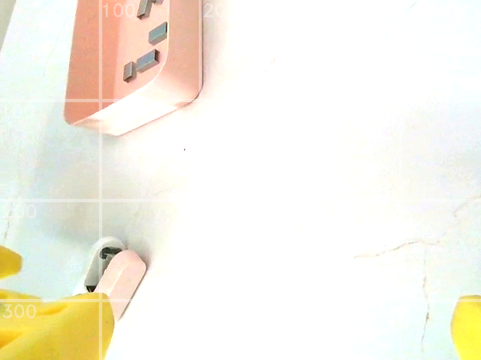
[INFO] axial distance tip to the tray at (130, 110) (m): 0.203
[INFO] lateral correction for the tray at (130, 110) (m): left 0.121
